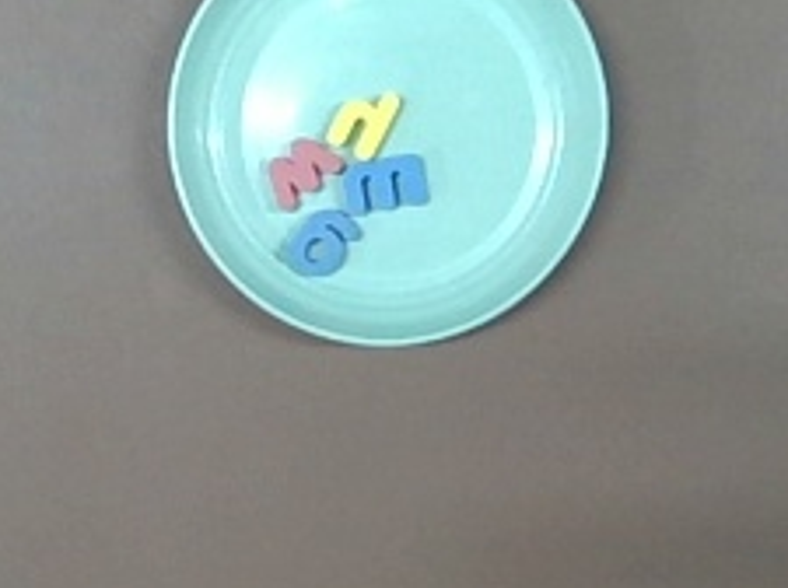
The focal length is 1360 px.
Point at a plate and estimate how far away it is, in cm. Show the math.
Position in the image: (390, 110)
Opposite edges: (169, 122), (607, 122)
Size in pixels = 607 - 169 = 438 px
Actual size: about 20.0 cm
Distance from the camera = focal length * actual size / size in pixels = 1360 * 20.0 / 438 = 62.1 cm
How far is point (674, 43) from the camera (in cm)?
63.4
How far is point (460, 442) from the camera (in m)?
0.664
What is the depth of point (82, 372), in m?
0.662
